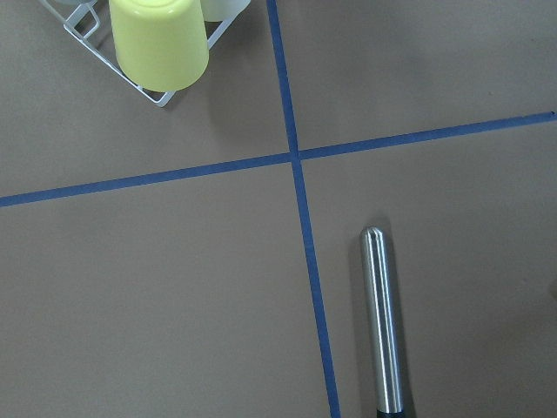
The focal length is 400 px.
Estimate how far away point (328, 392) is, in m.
0.399
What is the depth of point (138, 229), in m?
0.412
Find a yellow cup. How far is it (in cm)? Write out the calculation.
Pixel: (159, 34)
Opposite edges: (115, 45), (207, 45)
Apparent size = 207 − 115 = 92 px
Real size ≈ 6.8 cm
Distance = focal length × real size / apparent size = 400 × 6.8 / 92 = 29.6 cm
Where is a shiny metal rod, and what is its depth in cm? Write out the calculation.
Pixel: (374, 252)
Opposite edges: (370, 321), (392, 319)
Apparent size = √((392 − 370)² + (321 − 319)²) = 22 px
Real size ≈ 2.1 cm
Distance = focal length × real size / apparent size = 400 × 2.1 / 22 = 38.2 cm
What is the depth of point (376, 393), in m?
0.389
